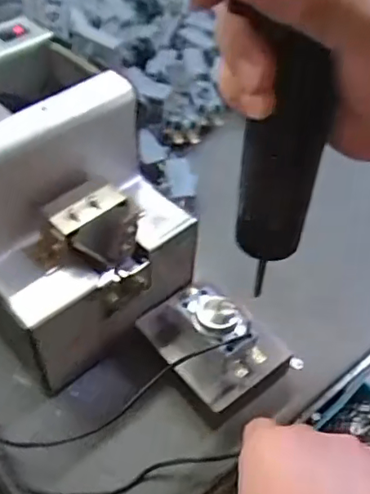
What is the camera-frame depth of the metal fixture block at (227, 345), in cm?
33.4
